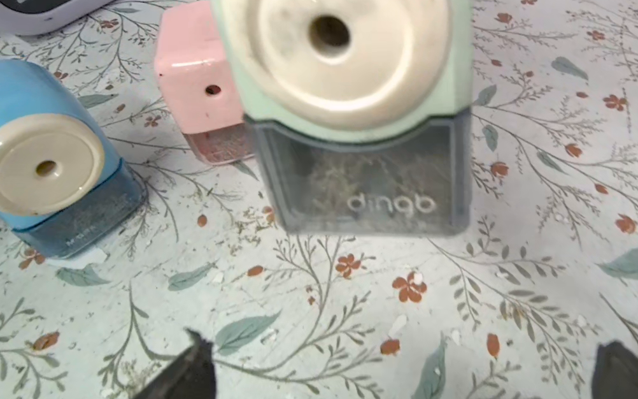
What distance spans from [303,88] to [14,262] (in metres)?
0.256

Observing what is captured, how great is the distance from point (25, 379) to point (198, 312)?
7.7 cm

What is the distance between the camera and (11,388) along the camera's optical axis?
0.244 meters

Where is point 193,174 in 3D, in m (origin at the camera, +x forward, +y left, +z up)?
(0.302, 0.078, 0.018)

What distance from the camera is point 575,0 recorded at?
1.152 ft

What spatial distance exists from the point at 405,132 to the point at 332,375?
0.148 m

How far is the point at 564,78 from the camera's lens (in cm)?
29.6

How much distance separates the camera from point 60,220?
10.14 inches

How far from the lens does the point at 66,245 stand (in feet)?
0.882

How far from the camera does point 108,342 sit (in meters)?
0.247

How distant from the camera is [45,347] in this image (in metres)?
0.252

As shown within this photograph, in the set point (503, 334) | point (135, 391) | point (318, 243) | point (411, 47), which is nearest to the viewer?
point (411, 47)

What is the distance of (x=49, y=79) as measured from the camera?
9.99 inches

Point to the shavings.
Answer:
[330,169]

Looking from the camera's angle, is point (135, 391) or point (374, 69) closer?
point (374, 69)

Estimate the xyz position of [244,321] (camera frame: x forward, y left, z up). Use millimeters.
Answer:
(239, 34, -55)

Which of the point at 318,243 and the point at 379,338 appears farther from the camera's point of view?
the point at 318,243

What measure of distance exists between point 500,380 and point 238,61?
178 millimetres
